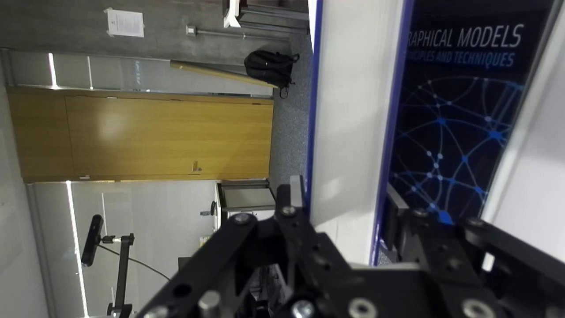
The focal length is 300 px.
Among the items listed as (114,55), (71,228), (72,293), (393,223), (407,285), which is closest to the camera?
(407,285)

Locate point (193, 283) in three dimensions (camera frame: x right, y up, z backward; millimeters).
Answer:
(-24, -36, -87)

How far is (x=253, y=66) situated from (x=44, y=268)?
11.759 feet

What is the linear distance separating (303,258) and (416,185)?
0.581 ft

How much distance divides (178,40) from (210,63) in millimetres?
404

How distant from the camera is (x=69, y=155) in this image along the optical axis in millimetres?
3387

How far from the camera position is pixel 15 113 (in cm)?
313.2

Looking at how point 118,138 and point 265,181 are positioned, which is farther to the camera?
point 265,181

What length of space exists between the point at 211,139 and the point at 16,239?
205.4cm

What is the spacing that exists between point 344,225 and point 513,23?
141mm

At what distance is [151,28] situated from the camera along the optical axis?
2903 mm

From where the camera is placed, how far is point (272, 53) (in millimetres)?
3057

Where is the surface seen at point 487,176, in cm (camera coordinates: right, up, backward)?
(12.3, -1.1, -17.8)

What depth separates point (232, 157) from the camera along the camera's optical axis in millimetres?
3848

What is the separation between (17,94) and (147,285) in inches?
109.59

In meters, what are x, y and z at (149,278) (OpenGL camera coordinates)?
(-1.766, -1.649, -4.153)

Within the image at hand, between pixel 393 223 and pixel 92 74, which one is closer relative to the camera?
pixel 393 223

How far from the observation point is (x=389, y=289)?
0.083 meters

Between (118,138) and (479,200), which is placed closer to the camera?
(479,200)

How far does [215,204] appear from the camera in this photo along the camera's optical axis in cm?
370.4

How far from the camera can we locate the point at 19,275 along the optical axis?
3.119 m

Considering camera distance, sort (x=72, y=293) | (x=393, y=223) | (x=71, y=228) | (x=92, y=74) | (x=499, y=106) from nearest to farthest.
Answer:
(x=393, y=223)
(x=499, y=106)
(x=92, y=74)
(x=71, y=228)
(x=72, y=293)

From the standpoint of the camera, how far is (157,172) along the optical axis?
12.123 ft
